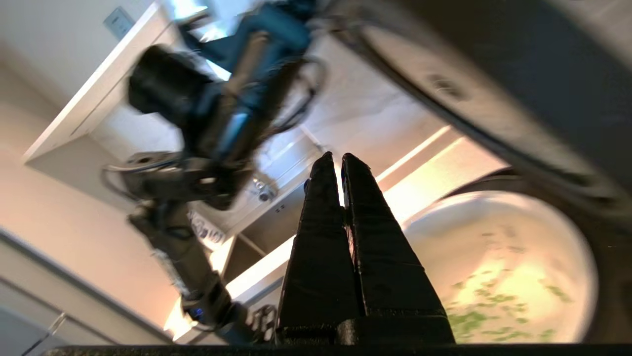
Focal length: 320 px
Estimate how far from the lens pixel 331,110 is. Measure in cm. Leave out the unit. 77.0
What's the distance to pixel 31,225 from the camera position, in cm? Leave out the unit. 90.7
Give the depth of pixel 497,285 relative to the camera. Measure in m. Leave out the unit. 0.375
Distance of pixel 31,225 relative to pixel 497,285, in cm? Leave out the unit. 116.3
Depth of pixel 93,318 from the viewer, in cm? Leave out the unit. 93.8
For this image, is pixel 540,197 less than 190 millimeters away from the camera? no
